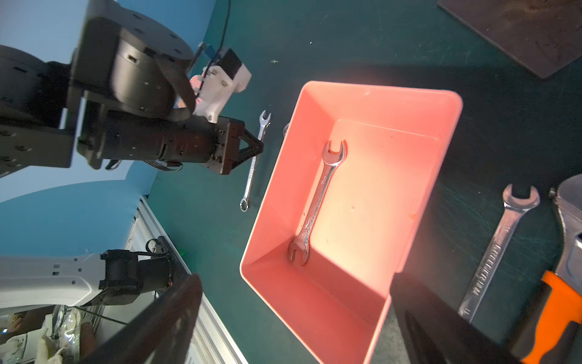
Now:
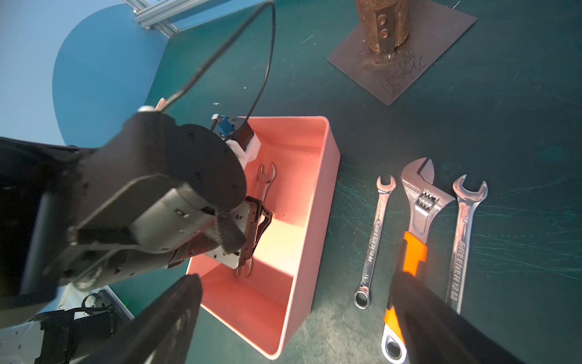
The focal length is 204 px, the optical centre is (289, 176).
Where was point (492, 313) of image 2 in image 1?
out of view
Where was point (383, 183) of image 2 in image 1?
[515, 195]
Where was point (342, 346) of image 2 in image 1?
out of view
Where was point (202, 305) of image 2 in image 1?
[258, 295]
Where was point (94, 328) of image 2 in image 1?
[155, 273]
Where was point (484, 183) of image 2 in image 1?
out of view
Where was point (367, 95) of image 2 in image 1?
[504, 59]
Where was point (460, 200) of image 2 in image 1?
out of view
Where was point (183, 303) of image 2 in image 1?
on the gripper
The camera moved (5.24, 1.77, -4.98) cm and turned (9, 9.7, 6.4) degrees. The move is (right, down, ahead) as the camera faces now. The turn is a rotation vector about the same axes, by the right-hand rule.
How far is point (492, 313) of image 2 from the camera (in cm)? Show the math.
Match in image 1: out of view, so can't triangulate
Depth by eye ≈ 19.2 cm
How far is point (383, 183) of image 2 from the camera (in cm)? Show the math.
Match in image 1: (515, 195)
Lens distortion: small
With the camera's turn undone = (515, 195) rotated by (-9, -9.7, -6.4) degrees = (455, 202)
Disparity in x = 455 - 383 = 72 px
Pixels from centre = 455 - 289 = 166 px
Depth = (focal length · move right - pixels from centre · move ahead) / disparity = (204 · 5.24 - 166 · (-4.98)) / 72 = (1068.96 - (-826.68)) / 72 = 1895.64 / 72 = 26.3 cm
